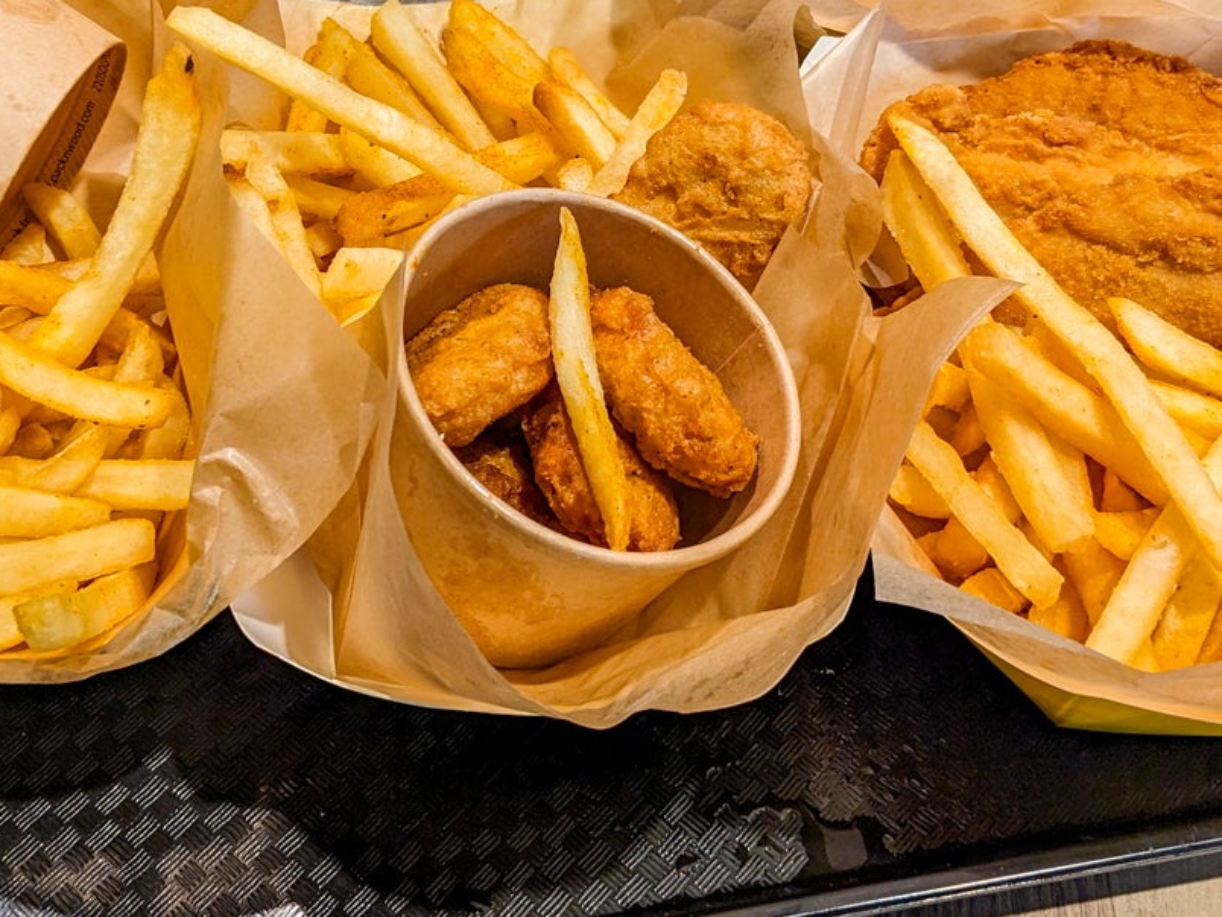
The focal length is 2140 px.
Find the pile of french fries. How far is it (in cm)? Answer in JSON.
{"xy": [1213, 473], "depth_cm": 45.4}
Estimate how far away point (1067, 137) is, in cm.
52.1
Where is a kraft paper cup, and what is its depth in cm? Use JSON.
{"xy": [512, 549], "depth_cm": 40.5}
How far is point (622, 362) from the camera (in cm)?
43.3
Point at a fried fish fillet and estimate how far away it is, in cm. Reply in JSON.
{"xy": [1186, 193], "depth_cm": 50.2}
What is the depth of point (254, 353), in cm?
43.0
